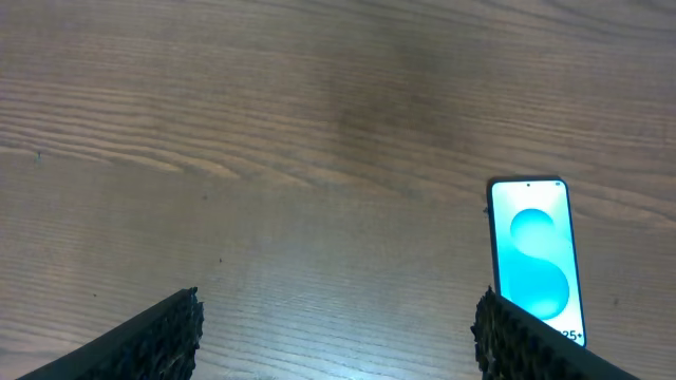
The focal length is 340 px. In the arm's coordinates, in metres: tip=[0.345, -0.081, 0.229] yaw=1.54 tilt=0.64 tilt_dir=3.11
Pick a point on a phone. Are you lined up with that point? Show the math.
Phone: pixel (529, 204)
Where the gripper would land if it went straight down: (338, 271)
Gap right in the picture ≈ 0.182 m
Gap up in the picture ≈ 0.065 m
Picture right, in the arm's axes = (cos(yaw), sin(yaw)) = (cos(1.54), sin(1.54)) = (0.031, 1.000)
Picture up, in the arm's axes = (-sin(yaw), cos(yaw)) = (-1.000, 0.031)
Move = gap right × picture right + gap up × picture up = 0.182 × (0.031, 1.000) + 0.065 × (-1.000, 0.031) = (-0.059, 0.184) m
Goal = tip + move = (0.345, -0.081) + (-0.059, 0.184) = (0.286, 0.103) m
Length of the move = √((-0.059)² + 0.184²) = 0.193 m
Lined up (within 0.02 m)? 0.193 ≥ 0.02, so no
